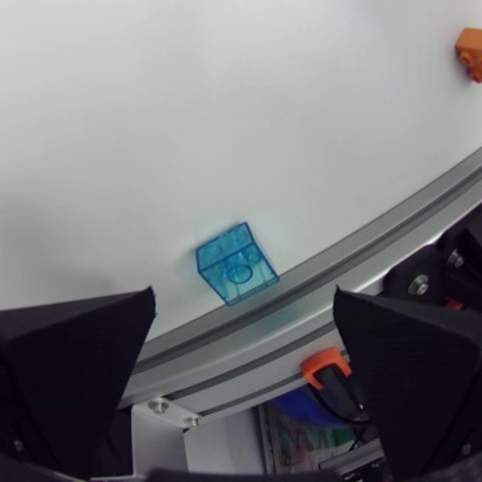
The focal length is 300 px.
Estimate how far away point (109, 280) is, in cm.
16.5
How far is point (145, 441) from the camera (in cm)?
15.6
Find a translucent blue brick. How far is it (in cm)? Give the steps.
Pixel: (237, 263)
Edges: (206, 281), (261, 249)
Apparent size = sqrt((261 - 206)**2 + (281 - 249)**2) = 64 px
Physical size ~ 3.4 cm
Distance from the camera = focal length * physical size / apparent size = 300 * 3.4 / 64 = 15.9 cm
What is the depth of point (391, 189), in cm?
17.1
